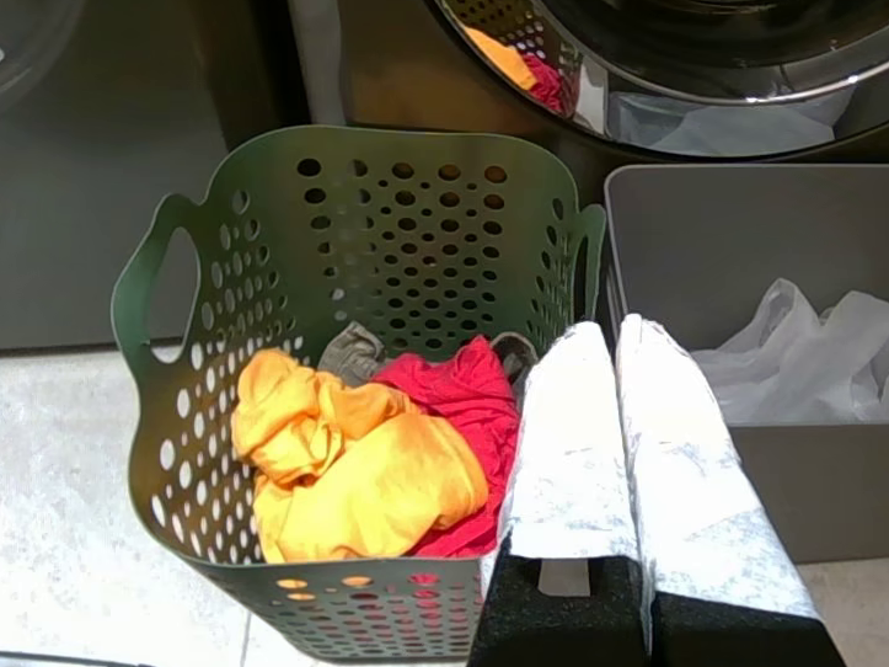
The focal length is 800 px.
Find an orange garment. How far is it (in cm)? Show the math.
Pixel: (371, 475)
Endpoints: (240, 457), (466, 444)
Span in pixels = sqrt((466 - 240)^2 + (457 - 444)^2) = 226 px
True span ≈ 17.5 cm
Depth = focal length * true span / span in pixels = 800 * 17.5 / 226 = 61.9 cm
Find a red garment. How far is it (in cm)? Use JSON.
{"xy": [459, 389], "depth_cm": 70.6}
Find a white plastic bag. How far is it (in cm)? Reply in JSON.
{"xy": [808, 371], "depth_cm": 68.5}
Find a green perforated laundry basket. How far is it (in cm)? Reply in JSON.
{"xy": [410, 231], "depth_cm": 72.7}
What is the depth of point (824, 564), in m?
0.792
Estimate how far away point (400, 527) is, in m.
0.604
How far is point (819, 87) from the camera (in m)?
0.614
